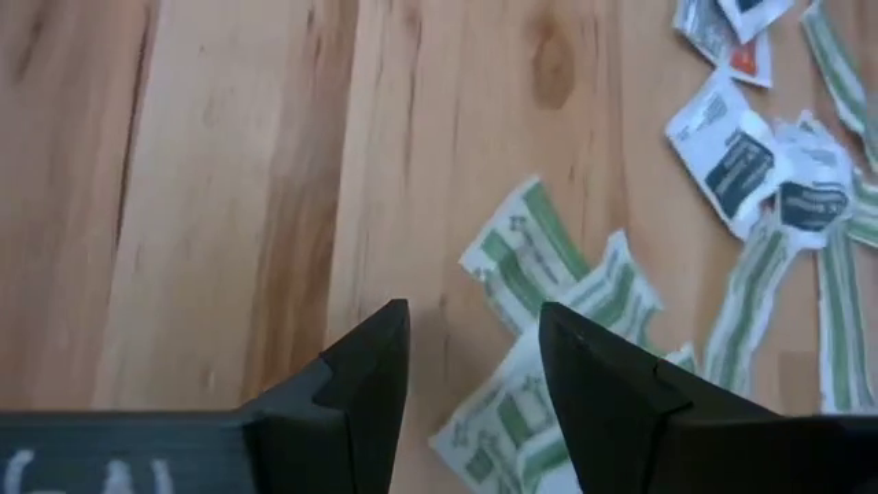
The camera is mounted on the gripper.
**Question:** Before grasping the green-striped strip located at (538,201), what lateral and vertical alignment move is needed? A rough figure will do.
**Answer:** 1 inch to the right / 1 inch up

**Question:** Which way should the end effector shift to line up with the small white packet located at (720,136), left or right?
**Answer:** Right

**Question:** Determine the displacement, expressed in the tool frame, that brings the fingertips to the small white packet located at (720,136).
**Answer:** Right: 9.9 cm, then up: 3.9 cm, then forward: 8.1 cm

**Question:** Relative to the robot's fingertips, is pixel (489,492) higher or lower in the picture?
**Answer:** Lower

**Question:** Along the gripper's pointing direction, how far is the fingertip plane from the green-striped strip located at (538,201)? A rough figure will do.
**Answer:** 1 inch

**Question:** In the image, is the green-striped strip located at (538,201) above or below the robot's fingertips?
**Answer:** Above

